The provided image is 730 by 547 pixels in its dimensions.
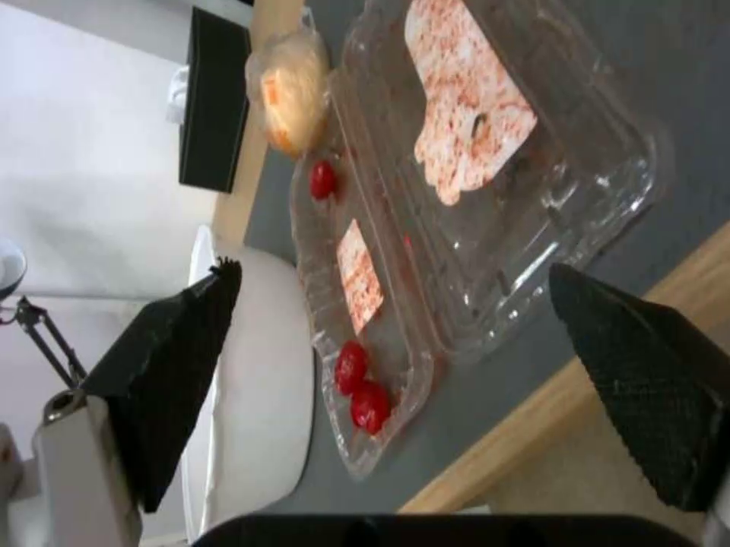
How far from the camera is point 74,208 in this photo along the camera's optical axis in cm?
78.7

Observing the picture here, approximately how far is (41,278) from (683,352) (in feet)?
3.73

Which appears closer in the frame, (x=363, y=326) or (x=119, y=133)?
(x=363, y=326)

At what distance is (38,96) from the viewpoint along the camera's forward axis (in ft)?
2.10

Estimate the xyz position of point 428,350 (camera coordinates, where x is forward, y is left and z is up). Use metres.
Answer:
(0.222, -0.038, -0.035)

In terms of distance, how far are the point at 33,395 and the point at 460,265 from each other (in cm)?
112.1

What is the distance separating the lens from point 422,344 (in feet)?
0.74

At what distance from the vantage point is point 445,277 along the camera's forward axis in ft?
0.70

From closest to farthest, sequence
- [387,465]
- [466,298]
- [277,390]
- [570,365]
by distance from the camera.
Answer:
[570,365] → [466,298] → [387,465] → [277,390]

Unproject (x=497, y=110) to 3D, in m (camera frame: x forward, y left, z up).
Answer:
(0.176, -0.063, 0.058)

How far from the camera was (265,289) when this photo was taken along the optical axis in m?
0.33

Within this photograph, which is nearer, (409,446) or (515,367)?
(515,367)

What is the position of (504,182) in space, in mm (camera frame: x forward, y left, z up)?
(180, -68, 33)

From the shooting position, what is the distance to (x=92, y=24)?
0.62 m

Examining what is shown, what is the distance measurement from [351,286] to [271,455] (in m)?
0.14

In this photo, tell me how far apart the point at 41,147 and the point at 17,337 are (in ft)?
1.38

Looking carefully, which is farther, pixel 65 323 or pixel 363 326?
pixel 65 323

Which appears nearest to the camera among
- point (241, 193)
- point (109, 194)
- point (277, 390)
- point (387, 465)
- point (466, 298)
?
point (466, 298)

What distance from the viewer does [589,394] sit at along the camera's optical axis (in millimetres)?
142

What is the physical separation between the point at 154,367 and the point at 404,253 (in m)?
0.18

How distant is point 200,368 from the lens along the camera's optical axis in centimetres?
10.2

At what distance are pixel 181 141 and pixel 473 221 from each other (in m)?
0.65

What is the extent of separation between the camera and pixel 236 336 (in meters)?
0.29
